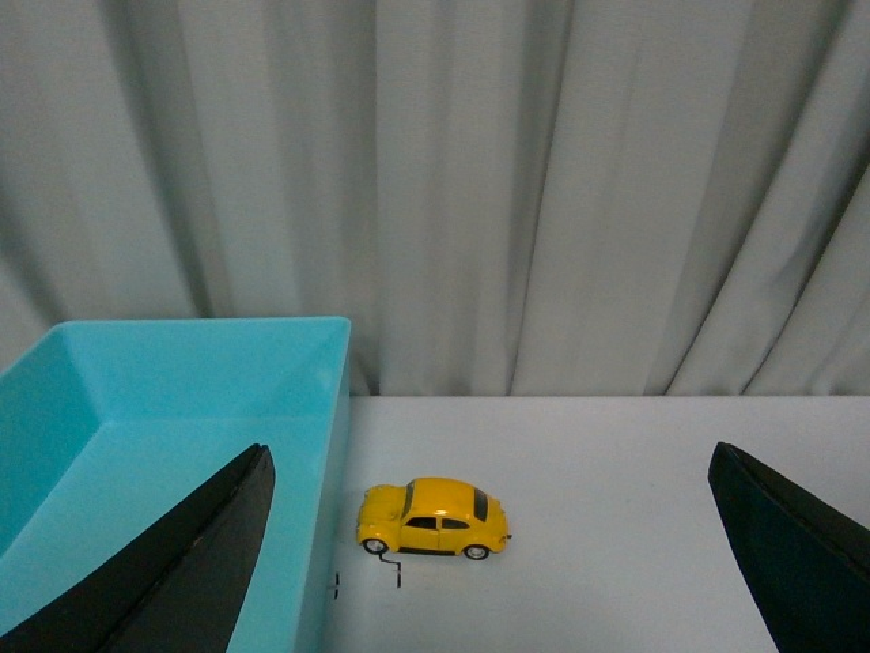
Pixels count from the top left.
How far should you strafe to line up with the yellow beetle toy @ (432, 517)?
Left: 0.4 inches.
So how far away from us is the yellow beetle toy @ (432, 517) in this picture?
About 14.2 inches.
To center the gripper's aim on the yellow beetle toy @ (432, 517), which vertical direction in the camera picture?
Down.
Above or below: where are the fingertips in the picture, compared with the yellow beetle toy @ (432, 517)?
Above.
